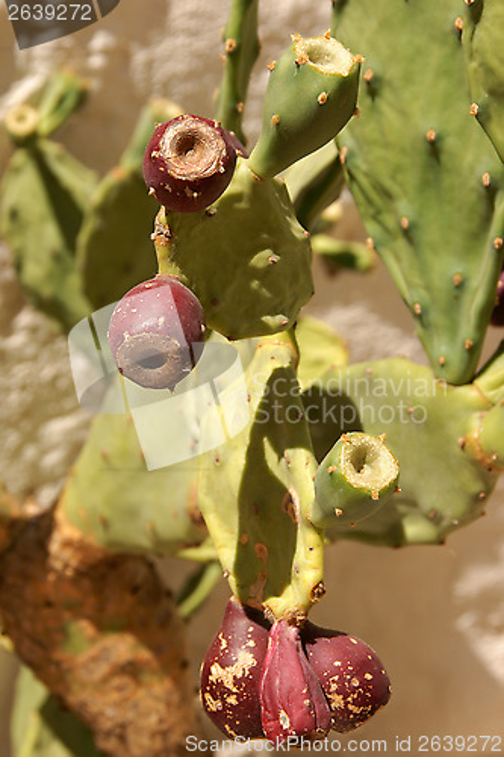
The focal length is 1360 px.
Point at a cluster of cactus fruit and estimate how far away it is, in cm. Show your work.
Pixel: (288, 679)
Opposite edges: (202, 668), (389, 692)
Size in pixels = sqrt((389 - 202)^2 + (692 - 668)^2) = 189 px
Physical size: about 9.2 cm
Depth = focal length * physical size / size in pixels = 1360 * 9.2 / 189 = 66.2 cm
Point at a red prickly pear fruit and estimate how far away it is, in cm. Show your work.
Pixel: (235, 672)
Opposite edges: (232, 736), (238, 600)
Size in pixels = sqrt((238 - 232)^2 + (736 - 600)^2) = 136 px
Physical size: about 6.8 cm
Depth = focal length * physical size / size in pixels = 1360 * 6.8 / 136 = 68.0 cm
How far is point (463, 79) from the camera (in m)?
0.744
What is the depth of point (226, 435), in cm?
76.8
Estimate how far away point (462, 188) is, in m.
0.767
